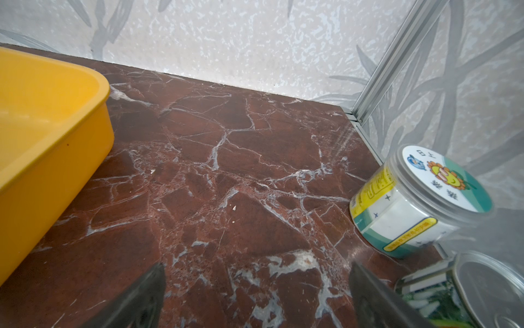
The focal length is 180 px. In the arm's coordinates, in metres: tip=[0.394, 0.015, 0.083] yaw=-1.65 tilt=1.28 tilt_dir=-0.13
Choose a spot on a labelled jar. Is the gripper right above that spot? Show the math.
Labelled jar: at (419, 204)
Going straight down, the gripper lands at: (240, 307)
Gap right in the image ~ 0.147 m
Gap up in the image ~ 0.062 m
Image right, in the arm's axes = (cos(yaw), sin(yaw)) = (cos(-1.65), sin(-1.65)) = (-0.079, -0.997)
Image up, in the arm's axes = (-sin(yaw), cos(yaw)) = (0.997, -0.079)
Move = gap right * image right + gap up * image up = 0.147 * (-0.079, -0.997) + 0.062 * (0.997, -0.079) = (0.050, -0.151) m
New position = tip + move = (0.394, 0.015) + (0.050, -0.151) = (0.444, -0.136) m
Distance to move = sqrt(0.050**2 + (-0.151)**2) = 0.159 m
Lined up (within 0.02 m)? 0.159 >= 0.02, so no
